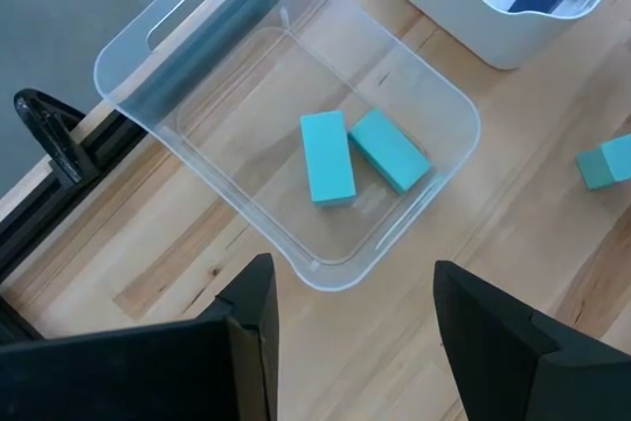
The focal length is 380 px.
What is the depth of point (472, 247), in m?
0.288
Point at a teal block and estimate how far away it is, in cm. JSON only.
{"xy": [390, 151], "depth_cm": 27.5}
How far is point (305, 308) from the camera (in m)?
0.279
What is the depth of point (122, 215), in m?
0.283
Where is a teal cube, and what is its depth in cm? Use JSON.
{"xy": [614, 163], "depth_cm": 26.7}
